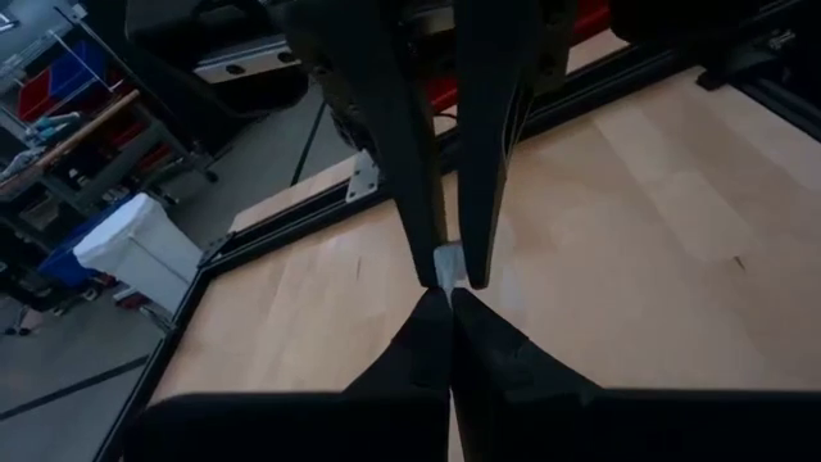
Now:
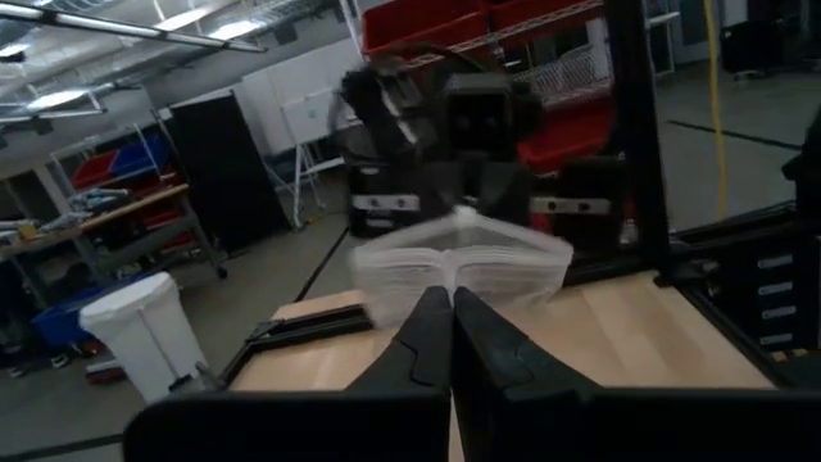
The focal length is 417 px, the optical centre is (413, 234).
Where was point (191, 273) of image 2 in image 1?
[186, 183]
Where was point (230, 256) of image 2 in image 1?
[214, 157]
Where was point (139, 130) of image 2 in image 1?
[59, 38]
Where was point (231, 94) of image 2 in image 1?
out of view
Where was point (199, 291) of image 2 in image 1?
[198, 200]
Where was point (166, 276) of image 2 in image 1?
[144, 197]
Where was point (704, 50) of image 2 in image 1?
out of view
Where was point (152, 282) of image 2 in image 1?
[131, 207]
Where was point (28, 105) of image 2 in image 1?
out of view
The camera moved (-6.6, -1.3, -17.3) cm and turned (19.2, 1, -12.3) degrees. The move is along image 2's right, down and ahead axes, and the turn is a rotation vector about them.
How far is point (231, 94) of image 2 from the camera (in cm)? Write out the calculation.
In image 1: out of view, so can't triangulate
Depth ≈ 442.4 cm
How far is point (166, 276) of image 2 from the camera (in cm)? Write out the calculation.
In image 1: (144, 197)
Lens distortion: small
Without the rotation = (144, 197) rotated by (-19.2, -1, 12.3) degrees = (132, 279)
Shift in x = 132 - 166 = -34 px
Pixels from centre = 132 - 413 = -281 px
Depth = (focal length × move right - pixels from centre × move ahead) / shift = (417 × (-6.6) - (-281) × (-17.3)) / (-34) = (-2752.2 - 4861.3) / (-34) = -7613.5 / (-34) = 223.9 cm
